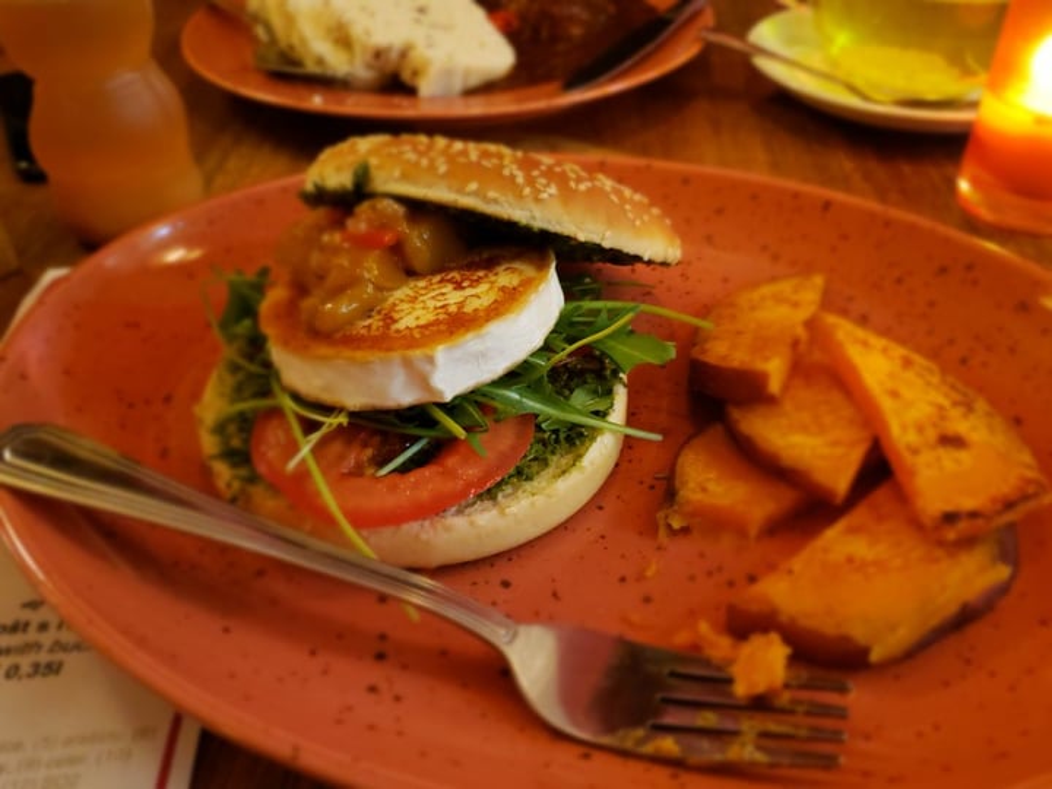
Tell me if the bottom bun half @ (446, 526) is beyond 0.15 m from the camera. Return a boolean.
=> true
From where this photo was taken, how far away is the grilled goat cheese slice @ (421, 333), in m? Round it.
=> 0.30 m
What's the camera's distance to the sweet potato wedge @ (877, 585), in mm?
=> 277 mm
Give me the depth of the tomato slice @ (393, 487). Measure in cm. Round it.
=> 31 cm
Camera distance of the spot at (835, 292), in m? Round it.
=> 0.39 m
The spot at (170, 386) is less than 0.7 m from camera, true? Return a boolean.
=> true
